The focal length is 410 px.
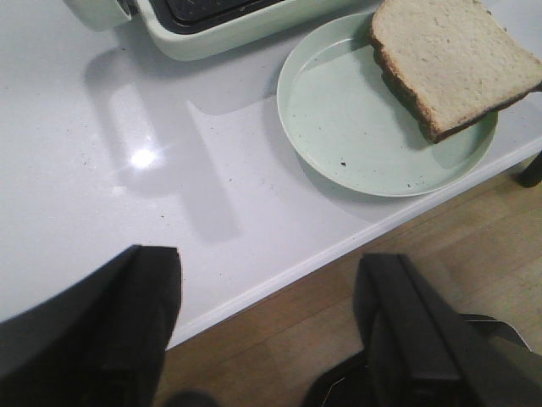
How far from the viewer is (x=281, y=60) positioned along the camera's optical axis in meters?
0.39

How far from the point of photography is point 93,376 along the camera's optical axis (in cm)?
7.4

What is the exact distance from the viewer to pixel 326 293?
3.415ft

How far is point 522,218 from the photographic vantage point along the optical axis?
114.9 centimetres

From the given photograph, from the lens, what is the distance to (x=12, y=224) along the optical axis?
13.24 inches

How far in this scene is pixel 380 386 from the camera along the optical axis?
3.52 inches

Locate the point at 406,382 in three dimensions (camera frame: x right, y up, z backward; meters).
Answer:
(0.023, -0.035, -0.073)

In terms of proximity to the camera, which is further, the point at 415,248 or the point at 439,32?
the point at 415,248

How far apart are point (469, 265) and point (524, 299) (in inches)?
5.89

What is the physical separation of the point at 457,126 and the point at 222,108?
197 mm

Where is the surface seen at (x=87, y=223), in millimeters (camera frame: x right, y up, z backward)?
(-148, -31, -335)

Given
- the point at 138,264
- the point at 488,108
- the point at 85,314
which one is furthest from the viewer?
the point at 488,108

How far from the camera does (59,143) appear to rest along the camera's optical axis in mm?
364

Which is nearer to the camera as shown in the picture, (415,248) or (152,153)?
(152,153)

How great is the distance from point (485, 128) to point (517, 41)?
0.12 metres

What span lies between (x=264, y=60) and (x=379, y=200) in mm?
170

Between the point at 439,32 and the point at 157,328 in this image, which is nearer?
the point at 157,328

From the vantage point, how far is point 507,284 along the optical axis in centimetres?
108.2

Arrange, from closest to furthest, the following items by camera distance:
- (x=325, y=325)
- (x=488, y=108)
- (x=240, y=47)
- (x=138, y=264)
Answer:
(x=138, y=264) → (x=488, y=108) → (x=240, y=47) → (x=325, y=325)

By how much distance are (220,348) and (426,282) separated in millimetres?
990

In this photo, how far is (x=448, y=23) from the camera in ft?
1.21

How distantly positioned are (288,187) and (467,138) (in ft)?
0.52

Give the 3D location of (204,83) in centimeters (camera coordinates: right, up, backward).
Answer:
(-6.2, 9.3, -38.5)
